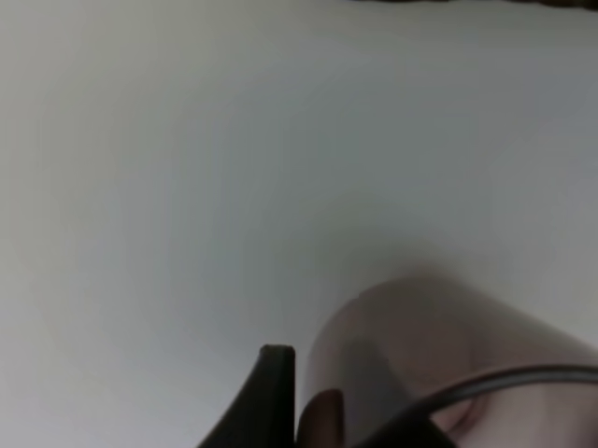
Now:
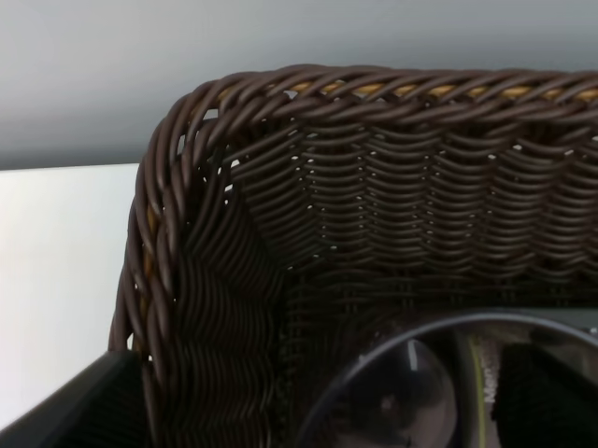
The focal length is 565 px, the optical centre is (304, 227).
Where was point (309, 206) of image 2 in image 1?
out of view
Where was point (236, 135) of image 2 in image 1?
out of view
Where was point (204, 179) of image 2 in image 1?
out of view
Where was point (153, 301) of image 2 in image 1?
out of view
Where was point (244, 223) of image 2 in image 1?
out of view
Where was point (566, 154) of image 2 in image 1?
out of view
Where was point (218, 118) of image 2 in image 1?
out of view
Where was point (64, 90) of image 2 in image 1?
out of view
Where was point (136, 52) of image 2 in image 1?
out of view
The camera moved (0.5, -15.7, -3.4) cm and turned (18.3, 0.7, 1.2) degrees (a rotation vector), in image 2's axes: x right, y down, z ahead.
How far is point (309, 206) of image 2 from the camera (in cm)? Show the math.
Match in image 1: out of view, so can't triangulate
Depth: about 20.4 cm
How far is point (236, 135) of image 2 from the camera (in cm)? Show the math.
Match in image 1: out of view, so can't triangulate
Depth: about 16.5 cm
